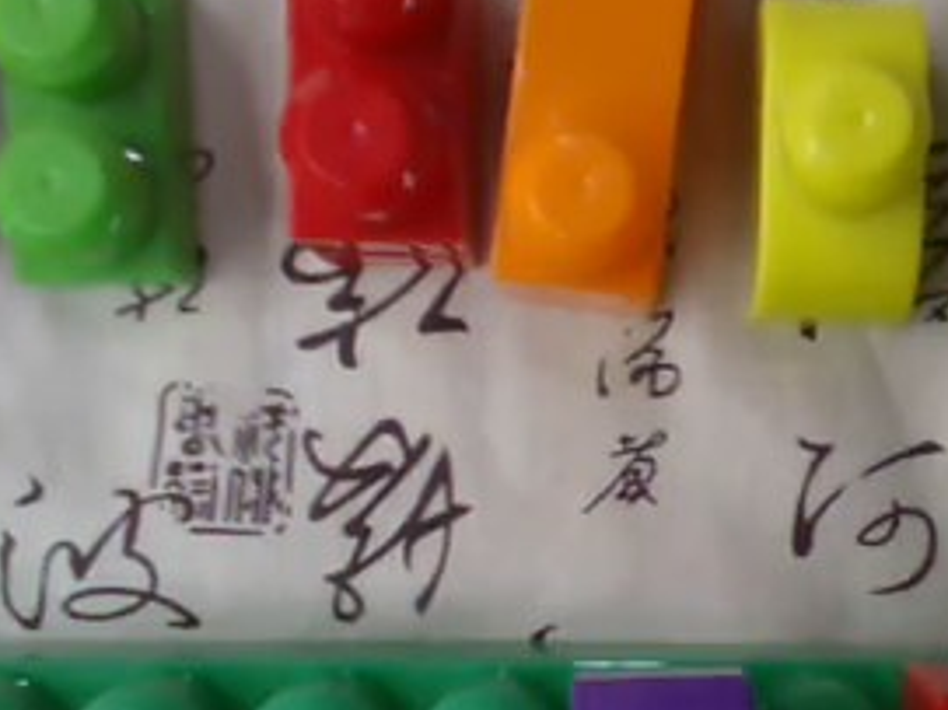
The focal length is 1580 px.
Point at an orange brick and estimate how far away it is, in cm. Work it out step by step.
Location: (603, 40)
Edge pixels: (514, 88), (681, 107)
Apparent size = sqrt((681 - 514)**2 + (107 - 88)**2) = 168 px
Real size ~ 3.0 cm
Depth = focal length * real size / apparent size = 1580 * 3.0 / 168 = 28.2 cm
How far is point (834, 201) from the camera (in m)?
0.281
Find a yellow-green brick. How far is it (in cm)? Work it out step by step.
Location: (844, 43)
Edge pixels: (838, 318), (846, 0)
Apparent size = sqrt((846 - 838)**2 + (318 - 0)**2) = 318 px
Real size ~ 5.9 cm
Depth = focal length * real size / apparent size = 1580 * 5.9 / 318 = 29.3 cm
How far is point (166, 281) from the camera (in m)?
0.310
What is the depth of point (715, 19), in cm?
32.4
